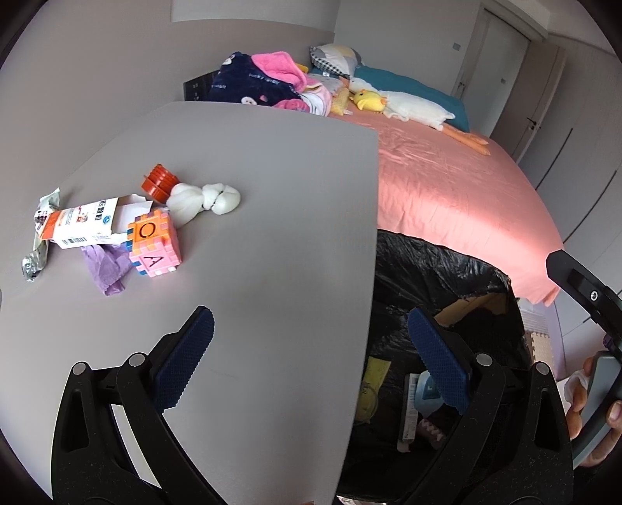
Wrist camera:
camera-nearest of point (471, 164) and point (332, 145) = point (332, 145)
point (187, 426)/point (182, 61) closer to camera = point (187, 426)
camera depth of point (437, 376) (centimetres) = 7
